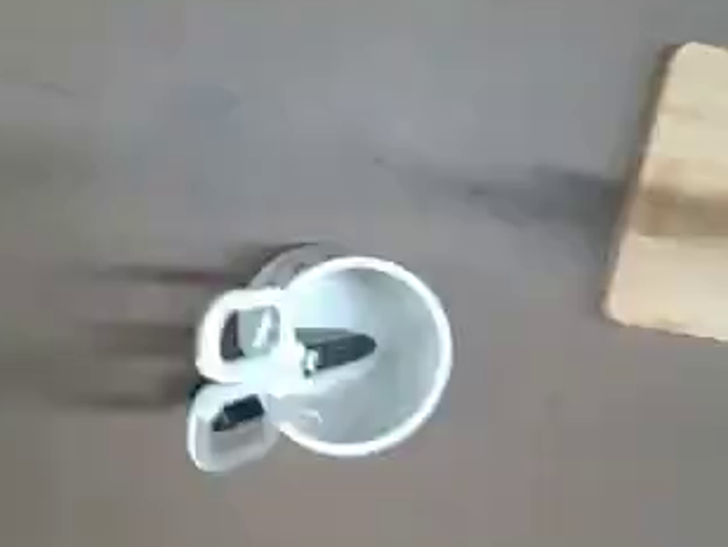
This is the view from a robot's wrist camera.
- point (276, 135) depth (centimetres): 49
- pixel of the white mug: (359, 354)
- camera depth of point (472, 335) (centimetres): 53
